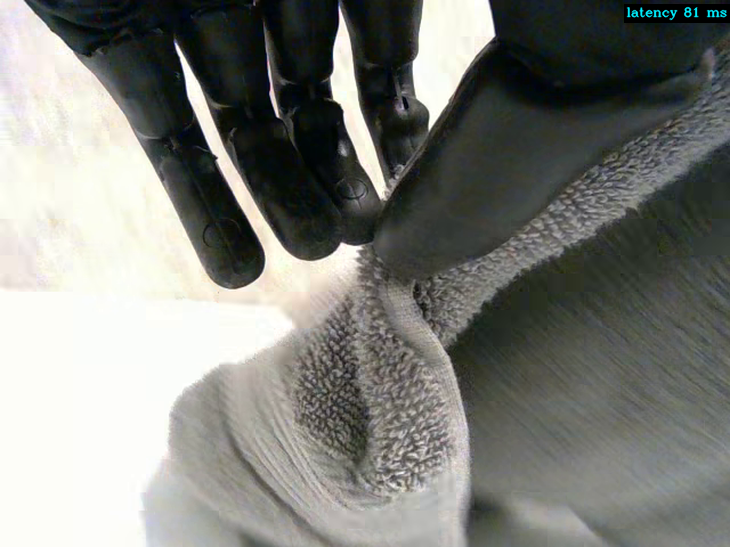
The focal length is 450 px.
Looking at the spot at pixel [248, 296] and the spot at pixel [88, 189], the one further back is the spot at pixel [248, 296].
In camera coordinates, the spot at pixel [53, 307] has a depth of 52.9 centimetres.
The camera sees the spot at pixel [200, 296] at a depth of 61.9 centimetres.
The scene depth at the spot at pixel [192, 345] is 49.3 centimetres.
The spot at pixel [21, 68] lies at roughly 48.5 centimetres from the camera.
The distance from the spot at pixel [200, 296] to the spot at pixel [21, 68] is 32.3 centimetres.
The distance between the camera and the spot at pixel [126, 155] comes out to 54.5 centimetres.
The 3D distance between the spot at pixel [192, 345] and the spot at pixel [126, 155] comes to 25.3 centimetres.
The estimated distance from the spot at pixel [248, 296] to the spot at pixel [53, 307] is 23.5 centimetres.
